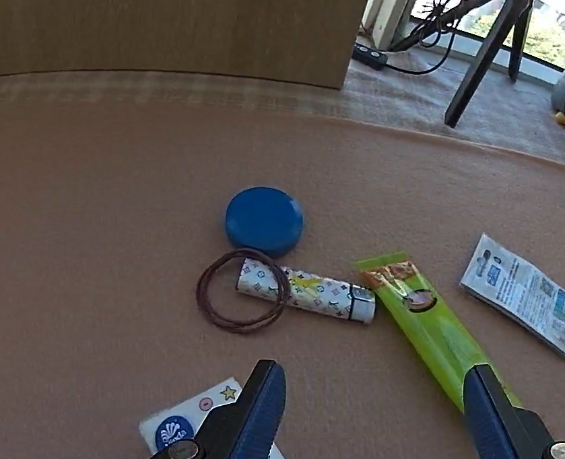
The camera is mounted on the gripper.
Judging by eye, the blue round tin at x=262, y=219 is 26 cm from the camera.
As the crow flies, the blue-and-white sachet at x=520, y=296 to the patterned small cylinder at x=304, y=298 is 15 cm.
Relative to the camera, the patterned small cylinder at x=304, y=298 sits at a depth of 23 cm.
A string stretched from the green tube at x=427, y=327 to the blue round tin at x=262, y=219 would measure 12 cm.
The depth of the surface at x=81, y=311 is 22 cm.
A string stretched from the surface at x=469, y=203 to the surface at x=81, y=311 would measure 29 cm.
The actual distance between the surface at x=522, y=370 and the surface at x=401, y=394 is close to 9 cm.
Measured from the camera, the blue-and-white sachet at x=520, y=296 is 25 cm away.
